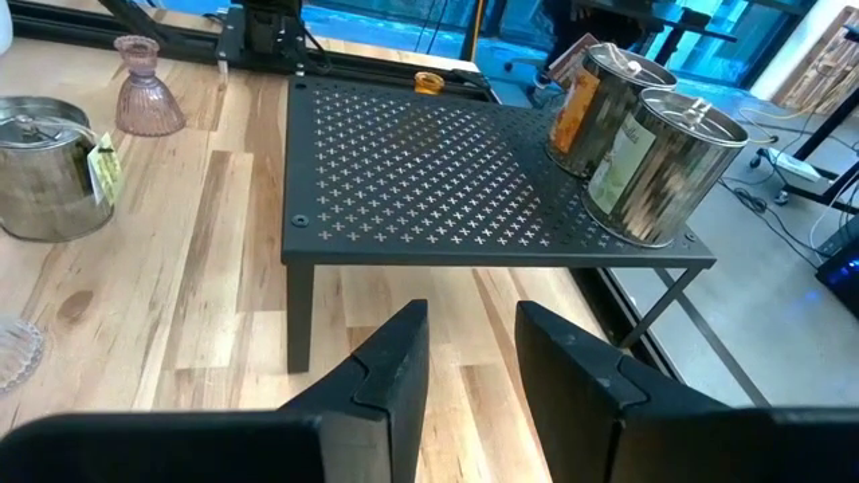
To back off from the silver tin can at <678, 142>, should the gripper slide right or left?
Left.
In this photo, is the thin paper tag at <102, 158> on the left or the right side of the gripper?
Left.
